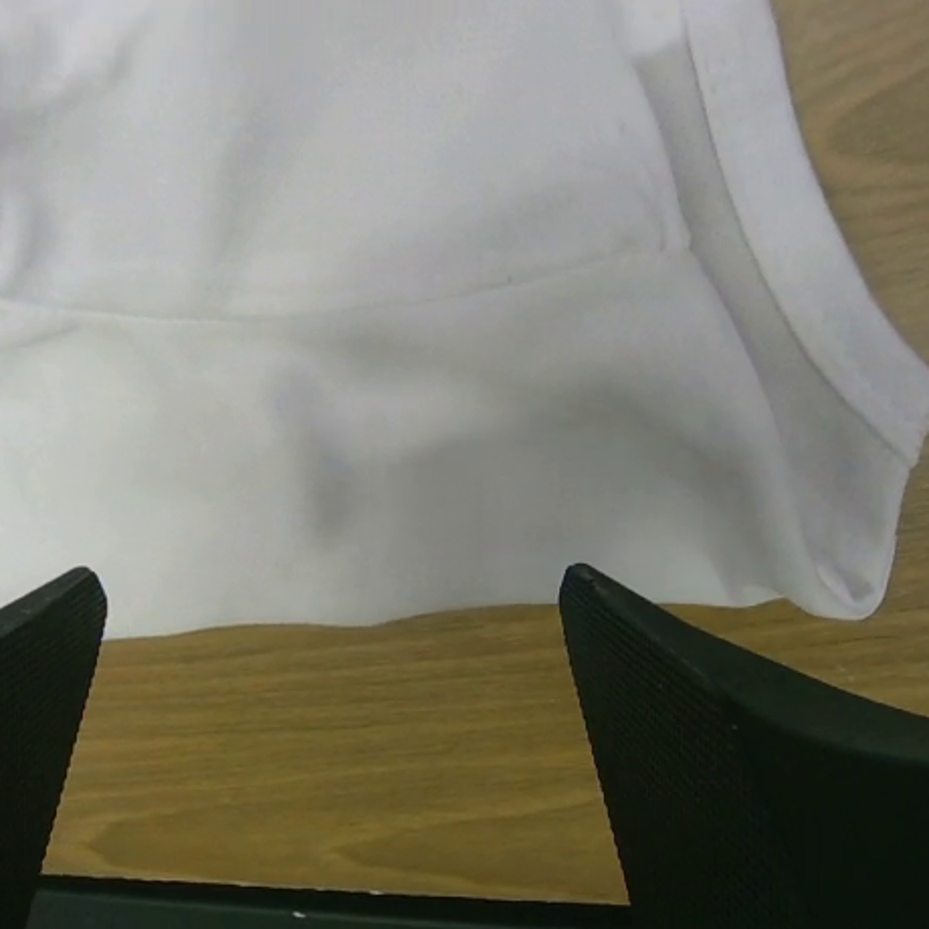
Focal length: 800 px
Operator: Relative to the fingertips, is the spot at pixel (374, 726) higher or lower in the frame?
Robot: The spot at pixel (374, 726) is lower in the frame.
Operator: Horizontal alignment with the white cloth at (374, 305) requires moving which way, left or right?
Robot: Right, that's it.
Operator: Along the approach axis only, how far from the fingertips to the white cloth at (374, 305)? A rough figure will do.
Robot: The white cloth at (374, 305) is 7 centimeters ahead.
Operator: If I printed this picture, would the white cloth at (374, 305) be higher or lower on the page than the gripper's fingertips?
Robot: In the picture, the white cloth at (374, 305) appears higher than the gripper's fingertips.
